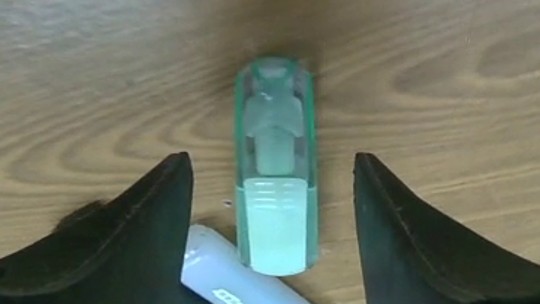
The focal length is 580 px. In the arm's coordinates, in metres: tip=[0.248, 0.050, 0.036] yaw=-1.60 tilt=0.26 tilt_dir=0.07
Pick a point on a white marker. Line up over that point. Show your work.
White marker: pixel (256, 300)
Going straight down, the gripper lands at: (273, 132)
Gap right in the picture ~ -0.010 m
Gap up in the picture ~ -0.079 m
Picture right, in the arm's axes = (cos(yaw), sin(yaw)) = (cos(-1.60), sin(-1.60)) = (-0.029, -1.000)
Picture up, in the arm's axes = (-sin(yaw), cos(yaw)) = (1.000, -0.029)
Move = gap right * picture right + gap up * picture up = -0.010 * (-0.029, -1.000) + (-0.079) * (1.000, -0.029) = (-0.079, 0.012) m
New position = tip + move = (0.248, 0.050) + (-0.079, 0.012) = (0.169, 0.062) m
Length of the move = sqrt((-0.079)**2 + 0.012**2) = 0.080 m
Lined up already (within 0.02 m)? 0.080 >= 0.02, so no
